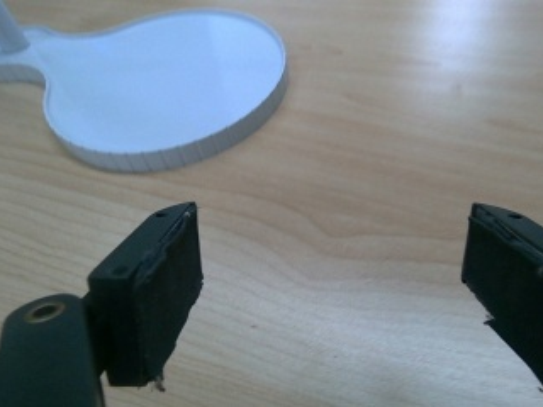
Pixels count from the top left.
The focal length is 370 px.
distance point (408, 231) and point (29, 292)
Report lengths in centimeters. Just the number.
18.8

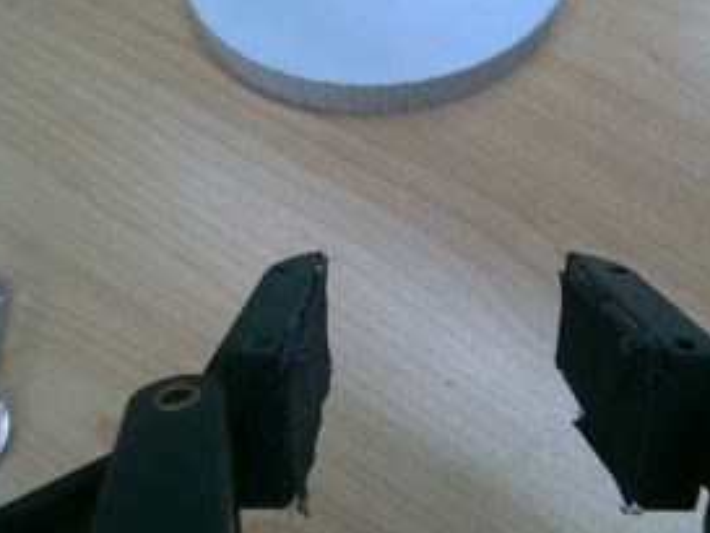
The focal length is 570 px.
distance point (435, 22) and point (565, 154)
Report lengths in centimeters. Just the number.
7.4

